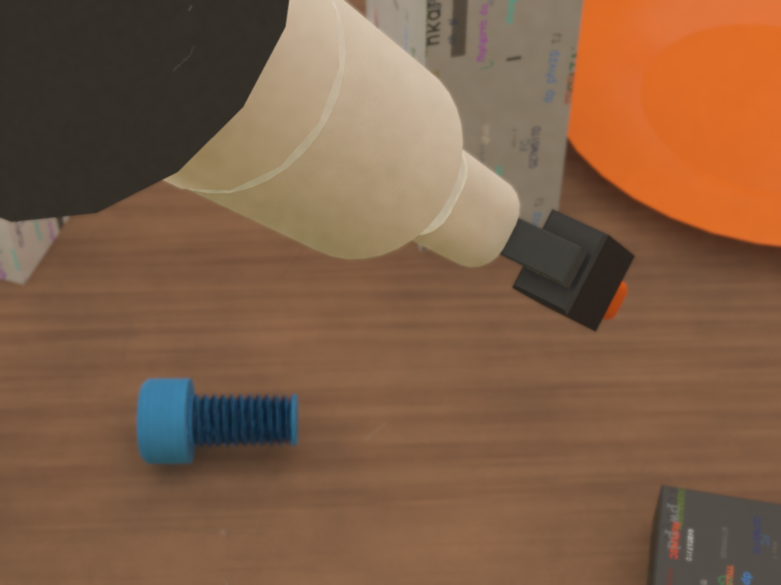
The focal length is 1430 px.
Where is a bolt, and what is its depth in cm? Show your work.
Position in the image: (207, 420)
Opposite edges: (137, 421), (297, 421)
Size in the image = 297 - 137 = 160 px
Physical size ≈ 5.7 cm
Distance = focal length × physical size / size in the image = 1430 × 5.7 / 160 = 50.9 cm
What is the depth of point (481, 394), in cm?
55.0
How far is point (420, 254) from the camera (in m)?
0.600
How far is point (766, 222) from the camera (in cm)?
59.5
